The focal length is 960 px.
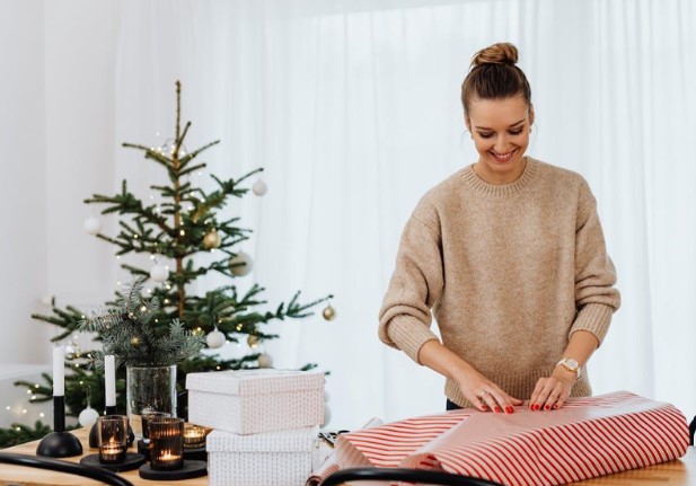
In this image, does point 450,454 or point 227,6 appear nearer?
point 450,454

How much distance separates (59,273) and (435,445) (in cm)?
330

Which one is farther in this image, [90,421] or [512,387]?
[90,421]

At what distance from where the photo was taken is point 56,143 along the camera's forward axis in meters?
4.29

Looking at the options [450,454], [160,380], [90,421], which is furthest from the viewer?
[90,421]

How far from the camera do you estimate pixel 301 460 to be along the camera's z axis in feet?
5.07

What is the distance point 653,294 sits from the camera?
3584 mm

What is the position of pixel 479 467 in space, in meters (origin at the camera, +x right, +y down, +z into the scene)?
(0.17, 0.29, 1.25)

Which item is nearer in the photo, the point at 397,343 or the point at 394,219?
the point at 397,343

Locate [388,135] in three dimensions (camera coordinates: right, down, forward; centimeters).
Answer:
(16, -43, 386)

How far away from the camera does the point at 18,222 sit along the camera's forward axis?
416 cm

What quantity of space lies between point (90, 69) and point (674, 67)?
2.46 m

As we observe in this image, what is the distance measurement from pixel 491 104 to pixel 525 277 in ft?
1.17

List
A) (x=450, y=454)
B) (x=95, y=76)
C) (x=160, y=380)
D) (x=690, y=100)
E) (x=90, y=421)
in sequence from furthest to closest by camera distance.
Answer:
(x=95, y=76) > (x=690, y=100) > (x=90, y=421) > (x=160, y=380) > (x=450, y=454)

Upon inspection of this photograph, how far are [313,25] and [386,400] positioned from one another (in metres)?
1.56

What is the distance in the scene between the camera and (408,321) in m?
1.82

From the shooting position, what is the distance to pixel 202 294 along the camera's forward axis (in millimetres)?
4152

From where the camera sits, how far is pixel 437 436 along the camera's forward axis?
1386 millimetres

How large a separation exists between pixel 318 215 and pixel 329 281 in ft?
0.89

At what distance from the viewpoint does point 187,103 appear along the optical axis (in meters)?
4.11

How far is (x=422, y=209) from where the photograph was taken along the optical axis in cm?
196

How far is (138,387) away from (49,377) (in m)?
1.71

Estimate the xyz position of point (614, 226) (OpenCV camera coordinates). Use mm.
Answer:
(995, -63, 3604)
